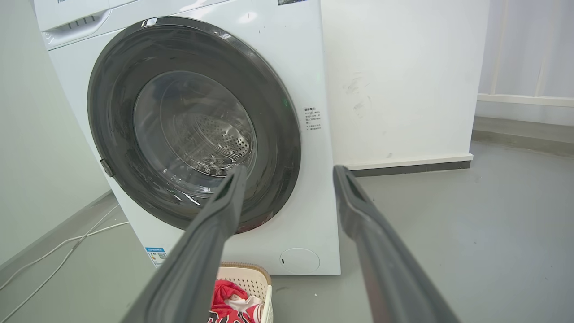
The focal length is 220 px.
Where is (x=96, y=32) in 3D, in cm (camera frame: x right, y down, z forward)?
(-38.1, -25.5, 42.8)

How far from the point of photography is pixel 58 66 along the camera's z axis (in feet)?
1.53

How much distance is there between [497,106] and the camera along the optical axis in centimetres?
127.3

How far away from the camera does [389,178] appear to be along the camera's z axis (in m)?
1.10

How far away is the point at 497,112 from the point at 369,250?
1.78 metres

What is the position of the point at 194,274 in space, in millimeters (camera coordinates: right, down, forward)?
(-26, 34, 64)

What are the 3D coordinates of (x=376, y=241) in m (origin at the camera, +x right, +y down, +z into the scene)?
(0.030, 0.027, 0.071)

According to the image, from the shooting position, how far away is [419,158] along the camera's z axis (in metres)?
1.07

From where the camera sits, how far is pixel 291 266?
25.45 inches

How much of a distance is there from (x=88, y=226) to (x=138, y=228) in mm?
799

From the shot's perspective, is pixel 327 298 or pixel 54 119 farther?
pixel 54 119

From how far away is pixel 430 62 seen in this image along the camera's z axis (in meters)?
0.90

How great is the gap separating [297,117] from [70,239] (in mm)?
1360

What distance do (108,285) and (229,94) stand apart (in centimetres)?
85.3

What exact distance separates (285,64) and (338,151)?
0.77m

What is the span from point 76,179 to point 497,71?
237.8 cm

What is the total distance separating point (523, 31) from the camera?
1053 millimetres

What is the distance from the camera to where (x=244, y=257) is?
654mm

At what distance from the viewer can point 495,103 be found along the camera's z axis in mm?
1268

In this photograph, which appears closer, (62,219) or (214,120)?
(214,120)

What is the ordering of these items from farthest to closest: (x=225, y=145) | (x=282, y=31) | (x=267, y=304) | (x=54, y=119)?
1. (x=54, y=119)
2. (x=225, y=145)
3. (x=267, y=304)
4. (x=282, y=31)

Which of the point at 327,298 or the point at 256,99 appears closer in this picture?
the point at 256,99

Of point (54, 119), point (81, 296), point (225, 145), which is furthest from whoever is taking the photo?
point (54, 119)
